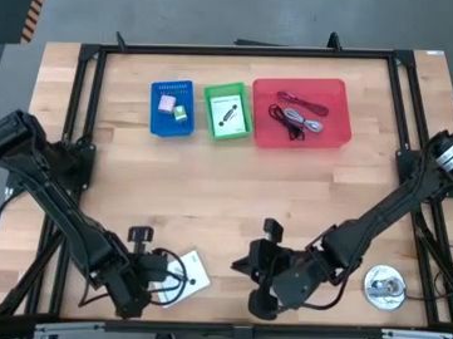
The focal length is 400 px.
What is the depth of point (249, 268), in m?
0.80
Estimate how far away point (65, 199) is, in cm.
66.9
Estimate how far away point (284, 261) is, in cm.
74.8
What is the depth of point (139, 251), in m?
0.87
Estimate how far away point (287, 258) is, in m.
0.75
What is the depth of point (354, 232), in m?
0.69
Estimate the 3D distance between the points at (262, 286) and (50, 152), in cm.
50.7
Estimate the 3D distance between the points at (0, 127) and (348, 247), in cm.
62.2
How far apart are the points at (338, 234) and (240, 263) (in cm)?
23.2
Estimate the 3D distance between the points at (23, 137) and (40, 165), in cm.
7.1
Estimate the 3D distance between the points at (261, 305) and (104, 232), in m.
0.31
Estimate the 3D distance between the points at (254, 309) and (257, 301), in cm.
1.4
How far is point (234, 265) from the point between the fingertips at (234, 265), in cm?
0.9
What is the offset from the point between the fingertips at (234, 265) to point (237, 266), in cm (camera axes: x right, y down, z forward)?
0.8, -0.4, -1.8
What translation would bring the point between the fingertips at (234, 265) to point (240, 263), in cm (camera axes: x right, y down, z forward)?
1.3, -1.1, -1.6
